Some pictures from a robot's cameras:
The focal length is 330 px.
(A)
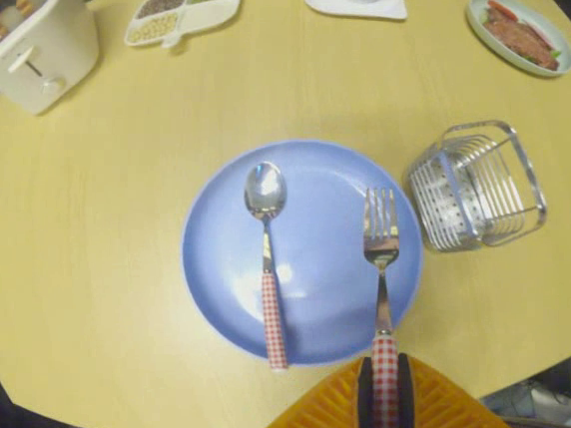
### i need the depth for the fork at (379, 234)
18.9 cm

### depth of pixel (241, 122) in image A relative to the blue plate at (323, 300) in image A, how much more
5.2 cm

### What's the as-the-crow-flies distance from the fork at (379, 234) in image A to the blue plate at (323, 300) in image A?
12.0 cm

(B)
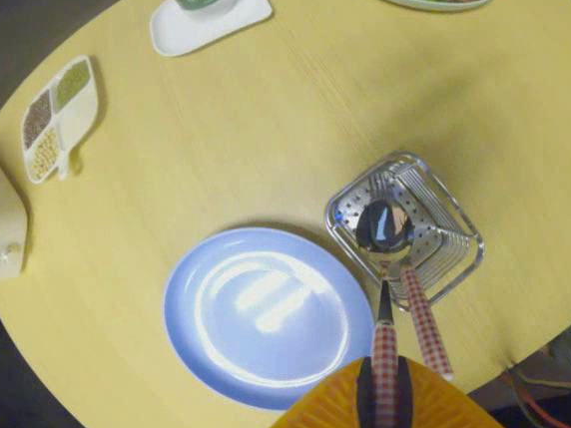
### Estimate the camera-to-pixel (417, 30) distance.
29.7 cm

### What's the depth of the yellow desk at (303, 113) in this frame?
31.4 cm

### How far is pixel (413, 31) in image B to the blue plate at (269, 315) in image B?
38.4 cm

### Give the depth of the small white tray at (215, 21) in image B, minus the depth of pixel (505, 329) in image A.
5.5 cm

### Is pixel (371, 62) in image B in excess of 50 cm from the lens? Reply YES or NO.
NO

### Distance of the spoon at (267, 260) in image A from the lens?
28.8 cm

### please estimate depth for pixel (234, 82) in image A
34.4 cm

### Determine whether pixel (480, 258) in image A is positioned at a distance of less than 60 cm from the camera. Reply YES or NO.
YES

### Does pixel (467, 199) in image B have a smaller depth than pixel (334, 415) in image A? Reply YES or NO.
NO

